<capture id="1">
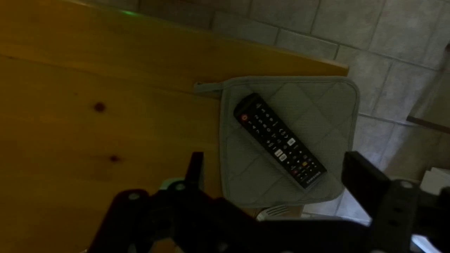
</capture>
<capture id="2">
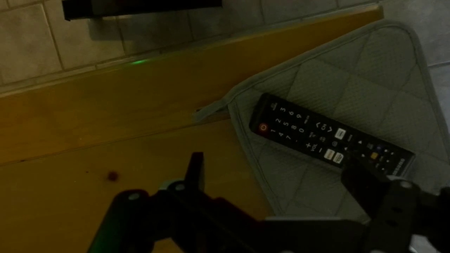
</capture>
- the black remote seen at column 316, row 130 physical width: 0.044 m
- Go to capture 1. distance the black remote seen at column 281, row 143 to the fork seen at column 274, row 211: 0.133 m
